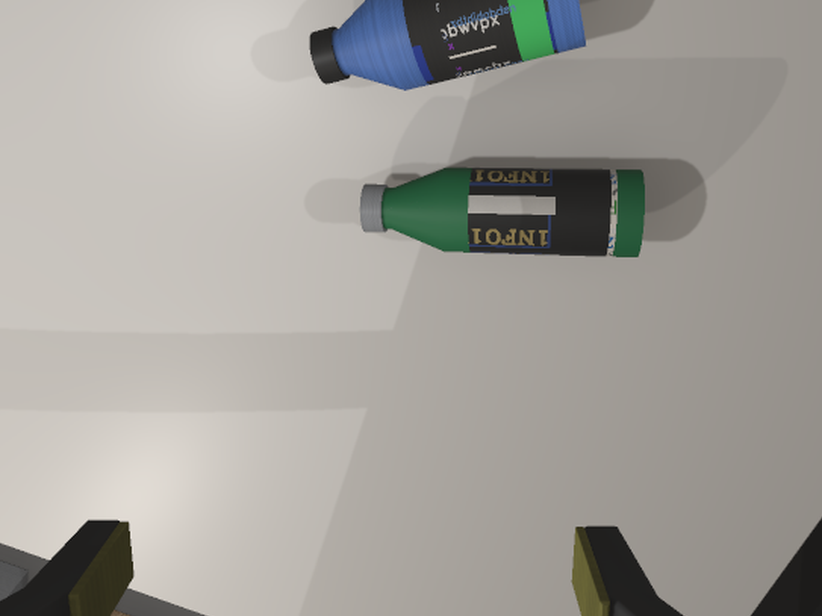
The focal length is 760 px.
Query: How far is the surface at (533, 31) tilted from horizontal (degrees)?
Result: 24 deg.
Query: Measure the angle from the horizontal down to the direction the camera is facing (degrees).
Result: 61 deg.
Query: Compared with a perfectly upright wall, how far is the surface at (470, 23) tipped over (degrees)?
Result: 90 deg.
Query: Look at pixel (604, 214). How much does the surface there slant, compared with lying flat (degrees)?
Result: 18 deg.
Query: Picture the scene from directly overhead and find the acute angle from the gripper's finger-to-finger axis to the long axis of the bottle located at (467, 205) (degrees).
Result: 2 deg.
